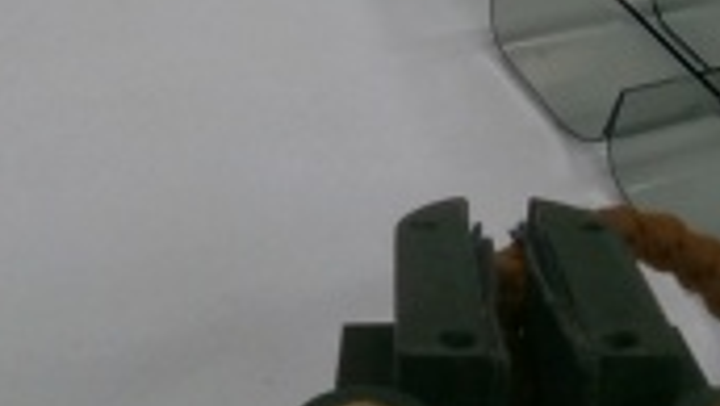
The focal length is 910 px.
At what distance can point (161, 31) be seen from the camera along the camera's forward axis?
253 millimetres

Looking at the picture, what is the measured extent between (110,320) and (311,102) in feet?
0.27

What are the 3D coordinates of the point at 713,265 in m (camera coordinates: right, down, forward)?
(0.040, 0.007, 0.100)

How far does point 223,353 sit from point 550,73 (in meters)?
0.12

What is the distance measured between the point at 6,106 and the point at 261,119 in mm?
61

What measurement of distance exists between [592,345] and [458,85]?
0.595 ft

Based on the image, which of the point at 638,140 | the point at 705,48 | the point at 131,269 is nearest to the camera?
the point at 131,269

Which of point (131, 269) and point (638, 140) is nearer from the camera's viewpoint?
point (131, 269)

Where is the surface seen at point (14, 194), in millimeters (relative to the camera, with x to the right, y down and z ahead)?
(-76, -2, 205)

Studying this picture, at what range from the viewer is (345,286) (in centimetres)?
19.7

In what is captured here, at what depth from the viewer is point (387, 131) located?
0.768 feet

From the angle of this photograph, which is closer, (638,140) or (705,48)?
(638,140)

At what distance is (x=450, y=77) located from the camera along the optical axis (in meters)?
0.25

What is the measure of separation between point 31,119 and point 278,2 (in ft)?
0.27

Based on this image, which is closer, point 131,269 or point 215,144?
point 131,269

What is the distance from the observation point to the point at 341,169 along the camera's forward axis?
223 mm

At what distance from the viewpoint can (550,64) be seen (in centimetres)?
23.9

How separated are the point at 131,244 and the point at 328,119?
0.207 ft

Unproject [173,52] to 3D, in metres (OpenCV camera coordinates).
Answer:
(-0.050, -0.040, 0.246)

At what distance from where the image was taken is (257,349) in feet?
0.60

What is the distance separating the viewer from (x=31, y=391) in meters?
0.17

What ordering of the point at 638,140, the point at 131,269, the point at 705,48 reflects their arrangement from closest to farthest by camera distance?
the point at 131,269
the point at 638,140
the point at 705,48

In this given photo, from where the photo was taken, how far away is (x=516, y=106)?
0.814 ft
